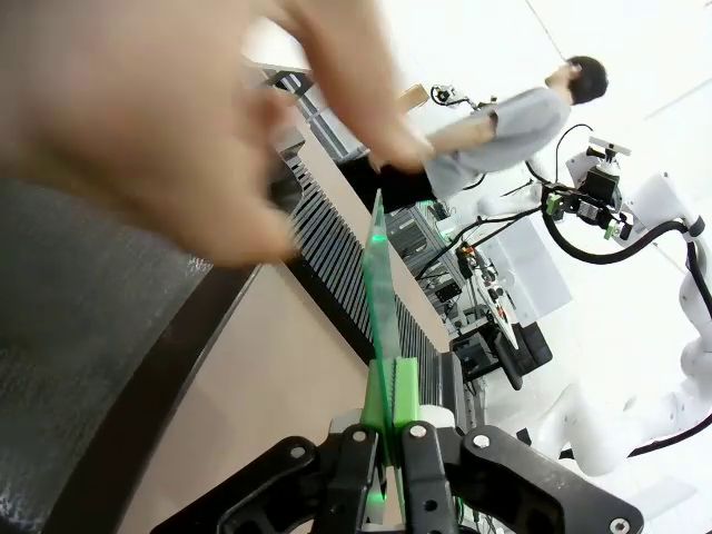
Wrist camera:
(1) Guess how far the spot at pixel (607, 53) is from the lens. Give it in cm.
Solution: 289.0 cm
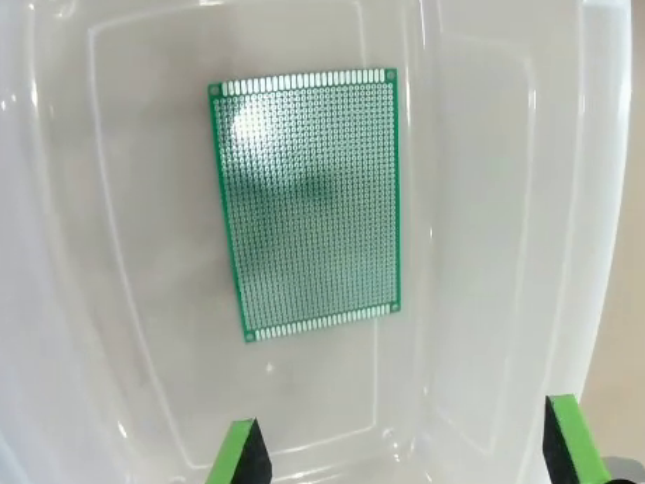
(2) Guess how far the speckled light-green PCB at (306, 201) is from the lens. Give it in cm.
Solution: 22.9 cm
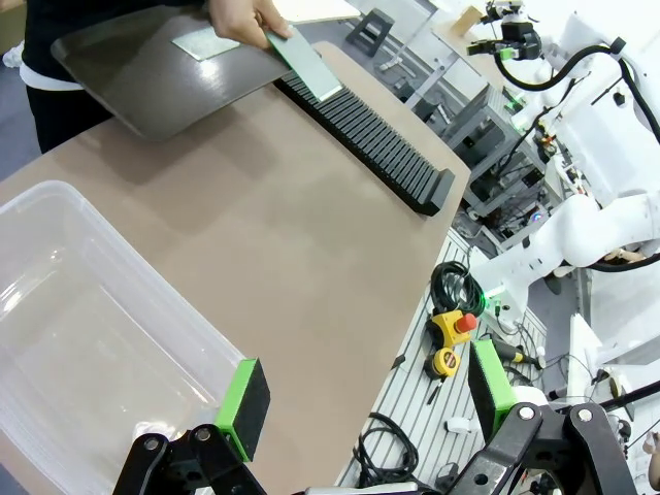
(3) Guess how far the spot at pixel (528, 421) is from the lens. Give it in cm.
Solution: 8.3 cm
